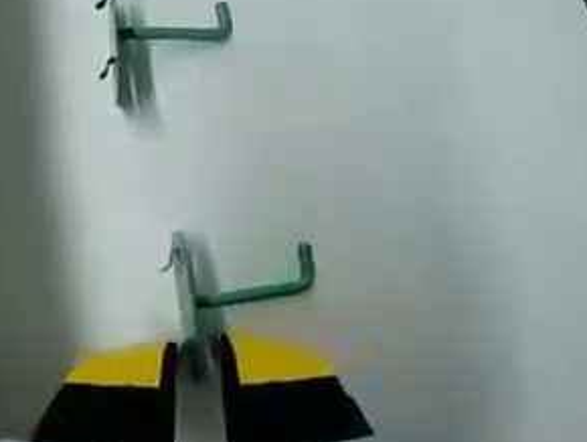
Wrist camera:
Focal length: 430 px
[request] How distant is the spot at pixel (160, 15) from the spot at pixel (494, 76)? Measure in centimetres.
[reply] ~13 cm
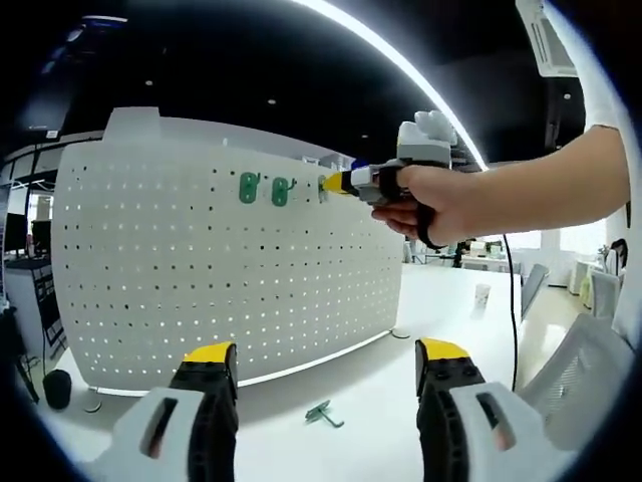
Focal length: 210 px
[request] How distant is the spot at pixel (218, 236) from the spot at pixel (325, 78)? Measure in centimetres.
[reply] ~251 cm
